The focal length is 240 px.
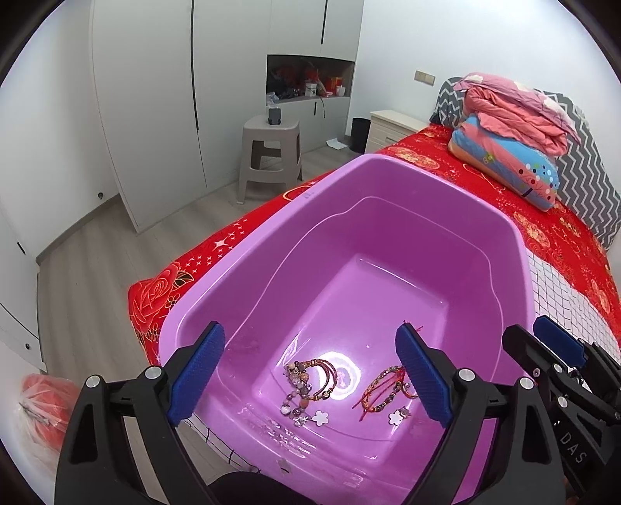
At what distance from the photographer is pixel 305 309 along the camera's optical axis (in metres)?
0.331

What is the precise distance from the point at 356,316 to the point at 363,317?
1.1cm

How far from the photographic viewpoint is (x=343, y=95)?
185.1 centimetres

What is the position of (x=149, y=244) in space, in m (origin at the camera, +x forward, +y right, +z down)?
(1.098, -0.893, -0.087)

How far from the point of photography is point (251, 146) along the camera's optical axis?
1153 millimetres

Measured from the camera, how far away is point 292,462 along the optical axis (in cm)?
8.3

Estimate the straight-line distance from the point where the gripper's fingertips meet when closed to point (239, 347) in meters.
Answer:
0.110

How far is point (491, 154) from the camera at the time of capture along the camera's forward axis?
76.4 cm

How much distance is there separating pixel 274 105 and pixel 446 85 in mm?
1266

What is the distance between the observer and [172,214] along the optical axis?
49.81 inches

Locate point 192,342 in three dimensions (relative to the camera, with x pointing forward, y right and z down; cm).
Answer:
(13.5, -7.7, 5.3)

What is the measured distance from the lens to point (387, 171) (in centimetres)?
31.2

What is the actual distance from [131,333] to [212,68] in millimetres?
1355

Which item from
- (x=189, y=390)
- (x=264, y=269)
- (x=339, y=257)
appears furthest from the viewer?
(x=339, y=257)

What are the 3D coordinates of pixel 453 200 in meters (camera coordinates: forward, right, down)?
(0.282, 0.200, -0.083)

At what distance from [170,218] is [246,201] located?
19.10 inches

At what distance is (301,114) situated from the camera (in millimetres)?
1602

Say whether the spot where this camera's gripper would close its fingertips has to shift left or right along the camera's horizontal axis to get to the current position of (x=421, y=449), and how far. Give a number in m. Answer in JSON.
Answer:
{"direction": "right", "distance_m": 0.113}

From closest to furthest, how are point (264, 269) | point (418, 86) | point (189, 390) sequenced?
point (189, 390)
point (264, 269)
point (418, 86)

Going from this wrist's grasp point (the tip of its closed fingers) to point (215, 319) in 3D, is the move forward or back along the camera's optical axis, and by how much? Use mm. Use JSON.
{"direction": "forward", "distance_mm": 28}

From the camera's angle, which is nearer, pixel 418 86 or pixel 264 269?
pixel 264 269

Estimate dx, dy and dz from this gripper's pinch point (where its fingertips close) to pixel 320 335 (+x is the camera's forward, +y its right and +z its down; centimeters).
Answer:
(19.0, 1.3, 7.0)

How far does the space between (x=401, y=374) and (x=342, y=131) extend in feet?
7.668

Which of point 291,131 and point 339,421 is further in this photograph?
point 291,131

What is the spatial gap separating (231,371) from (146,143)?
1.242 metres

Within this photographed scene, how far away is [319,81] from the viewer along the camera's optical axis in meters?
1.668
